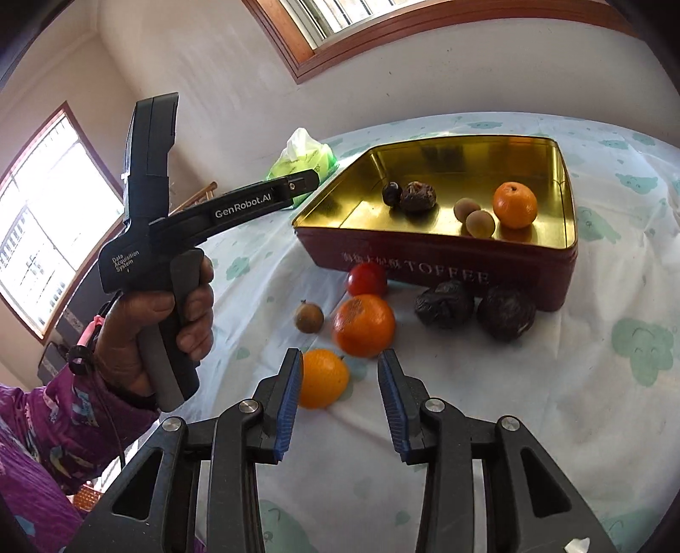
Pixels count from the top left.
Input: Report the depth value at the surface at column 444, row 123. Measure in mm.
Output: 412 mm.
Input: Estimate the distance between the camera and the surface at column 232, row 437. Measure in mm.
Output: Its depth is about 61 mm.
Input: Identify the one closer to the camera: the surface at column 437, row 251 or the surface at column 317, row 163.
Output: It looks like the surface at column 437, row 251 is nearer.
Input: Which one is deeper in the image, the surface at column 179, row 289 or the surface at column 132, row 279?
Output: Looks like the surface at column 179, row 289.
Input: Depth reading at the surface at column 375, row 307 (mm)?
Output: Close to 159 mm.
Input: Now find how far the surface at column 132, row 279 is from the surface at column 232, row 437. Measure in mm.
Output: The distance is about 104 mm.
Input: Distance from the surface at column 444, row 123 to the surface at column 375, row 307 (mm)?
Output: Close to 462 mm.
